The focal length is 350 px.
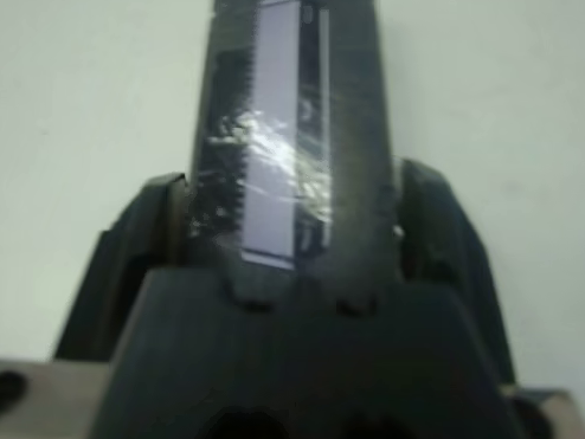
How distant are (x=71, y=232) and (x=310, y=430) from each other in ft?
0.40

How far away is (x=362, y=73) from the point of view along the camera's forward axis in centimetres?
9.4

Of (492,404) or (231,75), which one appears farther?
(231,75)

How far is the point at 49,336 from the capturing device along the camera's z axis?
11.3 cm

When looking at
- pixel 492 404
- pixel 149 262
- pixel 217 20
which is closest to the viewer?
pixel 492 404

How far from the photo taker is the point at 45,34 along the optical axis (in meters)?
0.16

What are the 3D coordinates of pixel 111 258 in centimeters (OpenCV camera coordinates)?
(-4.1, 0.9, 7.8)

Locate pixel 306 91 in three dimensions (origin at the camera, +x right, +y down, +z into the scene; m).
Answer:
(0.004, -0.035, 0.096)

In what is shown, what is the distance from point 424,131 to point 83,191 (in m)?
0.13

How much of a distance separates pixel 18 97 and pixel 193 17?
0.09 metres

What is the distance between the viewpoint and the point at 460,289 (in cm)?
7.2

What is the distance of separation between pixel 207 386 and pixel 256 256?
42 mm

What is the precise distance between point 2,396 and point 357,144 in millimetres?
85

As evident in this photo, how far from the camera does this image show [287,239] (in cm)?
8.4

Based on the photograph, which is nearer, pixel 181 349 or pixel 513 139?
pixel 181 349

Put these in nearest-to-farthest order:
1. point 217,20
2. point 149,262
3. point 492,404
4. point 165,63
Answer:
point 492,404
point 149,262
point 217,20
point 165,63

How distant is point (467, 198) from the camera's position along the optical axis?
0.376ft

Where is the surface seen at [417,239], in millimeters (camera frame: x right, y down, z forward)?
(29, 5, 82)

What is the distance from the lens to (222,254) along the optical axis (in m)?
0.09

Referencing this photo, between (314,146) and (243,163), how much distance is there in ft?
0.06

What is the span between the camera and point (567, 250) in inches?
4.20

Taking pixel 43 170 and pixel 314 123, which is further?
pixel 43 170

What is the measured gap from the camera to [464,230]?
0.08 m
